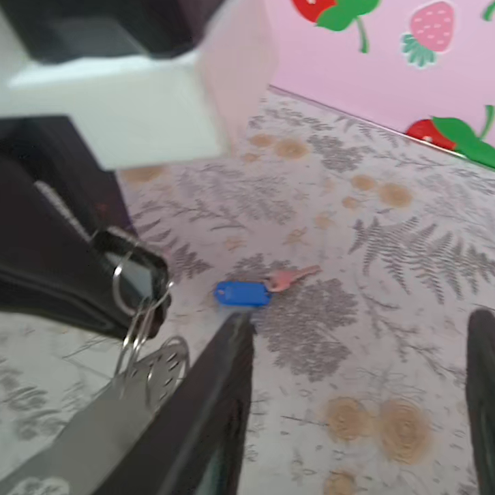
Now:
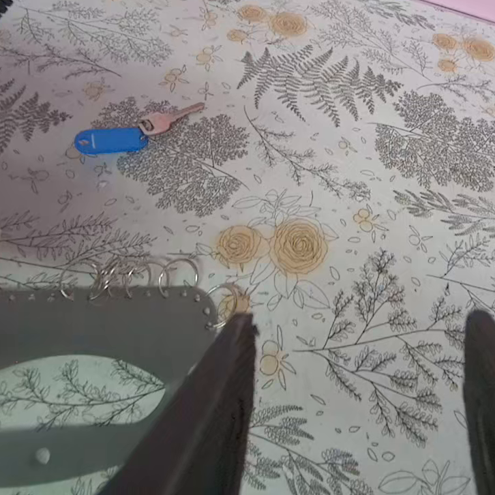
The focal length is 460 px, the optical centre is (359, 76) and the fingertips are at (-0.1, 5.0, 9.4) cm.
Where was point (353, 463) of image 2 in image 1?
out of view
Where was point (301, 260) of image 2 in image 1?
[405, 447]
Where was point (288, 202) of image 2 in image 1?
[393, 379]
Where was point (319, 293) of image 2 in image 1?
[423, 489]
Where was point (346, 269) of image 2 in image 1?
[451, 467]
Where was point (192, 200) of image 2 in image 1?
[305, 363]
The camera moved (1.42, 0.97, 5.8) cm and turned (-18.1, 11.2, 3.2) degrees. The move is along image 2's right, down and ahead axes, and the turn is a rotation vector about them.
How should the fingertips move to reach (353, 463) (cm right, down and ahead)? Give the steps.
In image 1: out of view, so can't triangulate
Depth by eye ≈ 24.3 cm
Right of the camera ≈ -0.3 cm
Down from the camera ≈ 19.2 cm
From the fingertips = (right, down, depth) - fingertips = (-0.3, 19.2, 24.3) - (-0.1, 5.0, 9.4) = (-0.2, 14.2, 14.9) cm
Between the fingers? no
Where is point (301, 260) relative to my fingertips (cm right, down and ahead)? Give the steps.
In image 1: (405, 447)
Lens distortion: small
Without the rotation = (405, 447) rotated by (18.1, -11.2, -3.2) degrees = (328, 250)
Parallax in x = 328 - 301 = 27 px
Pixels from centre = 328 - 359 = -31 px
Depth = (focal length * move right - pixels from centre * move ahead) / parallax = (460 * 1.42 - (-31) * 5.8) / 27 = (653.2 - (-179.8)) / 27 = 833 / 27 = 30.9 cm
Right of the camera ≈ -4.0 cm
Down from the camera ≈ 11.6 cm
From the fingertips = (right, down, depth) - fingertips = (-4.0, 11.6, 30.9) - (-0.1, 5.0, 9.4) = (-3.9, 6.6, 21.5) cm
Between the fingers? no
